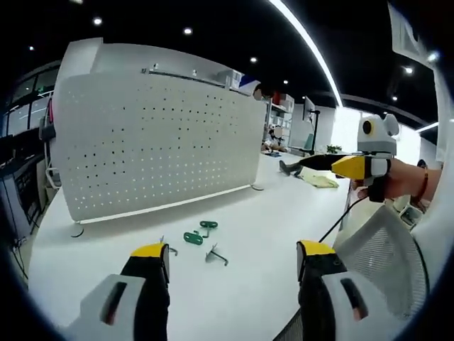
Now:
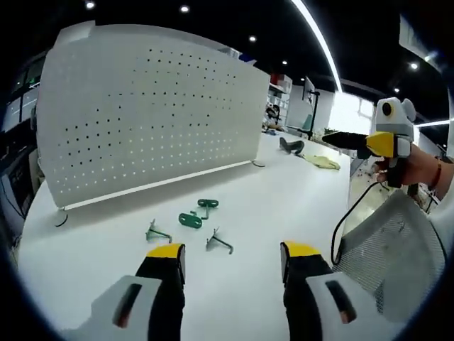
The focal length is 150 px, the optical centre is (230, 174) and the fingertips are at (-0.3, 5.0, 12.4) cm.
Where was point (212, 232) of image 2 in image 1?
[211, 247]
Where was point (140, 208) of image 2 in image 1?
[150, 227]
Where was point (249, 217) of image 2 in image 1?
[245, 236]
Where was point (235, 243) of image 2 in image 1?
[232, 257]
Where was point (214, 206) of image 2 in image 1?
[214, 227]
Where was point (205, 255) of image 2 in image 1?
[205, 266]
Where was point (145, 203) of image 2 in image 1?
[154, 223]
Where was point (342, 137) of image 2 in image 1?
[320, 160]
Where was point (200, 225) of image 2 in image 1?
[201, 242]
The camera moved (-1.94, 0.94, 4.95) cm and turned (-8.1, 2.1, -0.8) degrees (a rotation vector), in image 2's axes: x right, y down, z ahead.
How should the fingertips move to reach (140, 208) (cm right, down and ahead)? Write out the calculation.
Match in image 1: (150, 227)
Lens distortion: too large to triangulate
Depth by eye: about 27.1 cm
Right of the camera: about -19.0 cm
Down from the camera: about 7.3 cm
From the fingertips = (right, down, depth) - fingertips = (-19.0, 7.3, 27.1) - (-0.3, 5.0, 12.4) = (-18.7, 2.3, 14.7) cm
Between the fingers? no
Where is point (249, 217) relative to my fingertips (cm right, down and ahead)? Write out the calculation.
Match in image 1: (245, 236)
Lens distortion: too large to triangulate
Depth by eye: about 30.5 cm
Right of the camera: about 3.9 cm
Down from the camera: about 9.2 cm
From the fingertips = (right, down, depth) - fingertips = (3.9, 9.2, 30.5) - (-0.3, 5.0, 12.4) = (4.2, 4.2, 18.1) cm
Between the fingers? no
